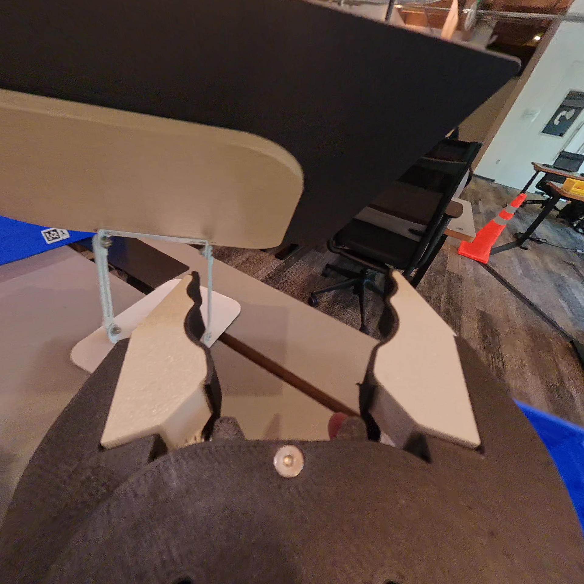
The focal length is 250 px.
Measured in 3D, the distance from the orange cone near x=493, y=231 to the spot at pixel x=169, y=83 is 3125 mm.
The spot at pixel x=323, y=147 and the spot at pixel x=564, y=49 sit about 8205 mm from each other.
distance from the spot at pixel x=9, y=404 to the spot at pixel x=327, y=400 is roughly 403 mm
From where the picture was taken, the orange cone near x=493, y=231 is about 2423 mm away.
The direct distance between the spot at pixel x=573, y=260 and the spot at pixel x=93, y=202 works out to 4766 mm.
The spot at pixel x=9, y=404 appears at a camera distance of 296 mm.
Between the spot at pixel x=93, y=202 and the spot at pixel x=323, y=147, the more distant from the lens is the spot at pixel x=93, y=202.
